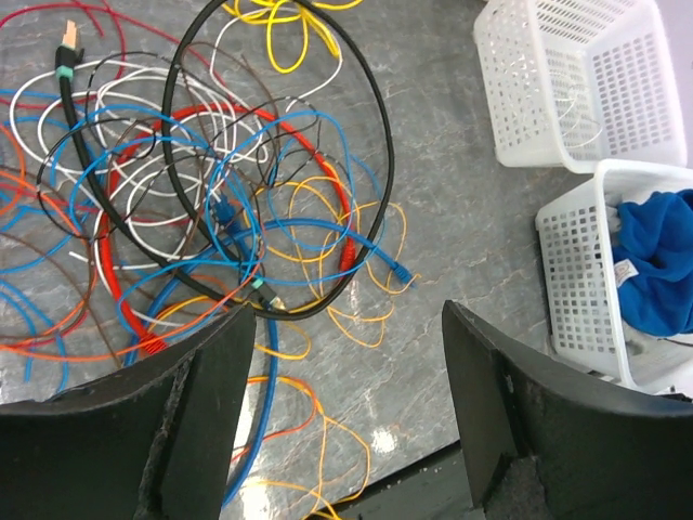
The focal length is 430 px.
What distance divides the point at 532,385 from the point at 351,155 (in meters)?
0.362

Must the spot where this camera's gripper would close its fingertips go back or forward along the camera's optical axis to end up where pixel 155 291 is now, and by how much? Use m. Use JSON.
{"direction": "forward", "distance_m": 0.152}

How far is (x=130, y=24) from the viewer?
320 millimetres

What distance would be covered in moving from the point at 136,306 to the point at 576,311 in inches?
18.37

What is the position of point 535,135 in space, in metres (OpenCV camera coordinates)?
(0.199, -0.137, 0.460)

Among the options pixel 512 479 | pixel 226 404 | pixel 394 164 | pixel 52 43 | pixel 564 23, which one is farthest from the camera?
pixel 564 23

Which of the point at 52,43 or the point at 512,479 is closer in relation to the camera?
the point at 512,479

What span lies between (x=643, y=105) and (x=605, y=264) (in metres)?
0.357

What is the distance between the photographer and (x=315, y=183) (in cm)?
38.8

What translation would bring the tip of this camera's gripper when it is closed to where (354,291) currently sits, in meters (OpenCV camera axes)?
(0.003, 0.009, 0.246)

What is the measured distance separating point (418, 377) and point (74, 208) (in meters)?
0.325

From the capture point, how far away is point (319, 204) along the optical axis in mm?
388

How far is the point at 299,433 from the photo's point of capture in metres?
0.347

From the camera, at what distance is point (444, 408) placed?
43.5 cm

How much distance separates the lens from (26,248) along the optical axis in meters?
0.265

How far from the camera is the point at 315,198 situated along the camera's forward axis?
38.5 cm

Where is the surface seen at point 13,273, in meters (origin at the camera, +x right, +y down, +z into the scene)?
(-0.211, 0.007, 0.261)

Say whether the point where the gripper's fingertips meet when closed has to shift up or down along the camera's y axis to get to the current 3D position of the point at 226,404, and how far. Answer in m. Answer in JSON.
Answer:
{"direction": "down", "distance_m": 0.020}

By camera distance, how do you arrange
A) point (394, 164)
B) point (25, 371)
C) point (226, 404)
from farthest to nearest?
point (394, 164), point (25, 371), point (226, 404)

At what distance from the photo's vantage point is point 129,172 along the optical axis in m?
0.302

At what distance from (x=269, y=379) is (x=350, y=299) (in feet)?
0.343

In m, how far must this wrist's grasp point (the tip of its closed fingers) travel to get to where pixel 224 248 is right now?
0.191

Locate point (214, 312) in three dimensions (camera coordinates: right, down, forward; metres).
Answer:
(-0.097, 0.036, 0.299)

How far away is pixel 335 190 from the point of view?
0.397m

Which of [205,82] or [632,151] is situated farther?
[632,151]

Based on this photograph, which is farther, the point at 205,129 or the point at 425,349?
the point at 425,349

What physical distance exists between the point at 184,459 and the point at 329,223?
0.285 meters
